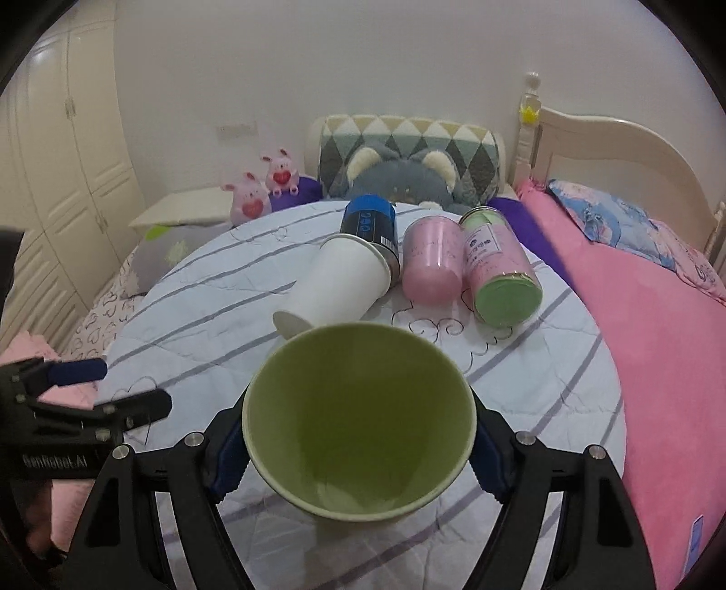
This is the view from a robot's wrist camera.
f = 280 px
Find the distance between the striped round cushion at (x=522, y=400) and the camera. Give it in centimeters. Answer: 18.6 centimeters
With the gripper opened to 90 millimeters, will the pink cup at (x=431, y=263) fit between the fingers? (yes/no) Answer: yes
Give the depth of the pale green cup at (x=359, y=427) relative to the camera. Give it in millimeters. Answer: 143 millimeters
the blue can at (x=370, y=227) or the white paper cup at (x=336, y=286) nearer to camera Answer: the white paper cup
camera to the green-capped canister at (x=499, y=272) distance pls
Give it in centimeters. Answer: 20.9 centimeters
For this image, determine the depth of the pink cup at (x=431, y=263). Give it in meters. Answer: 0.232 meters
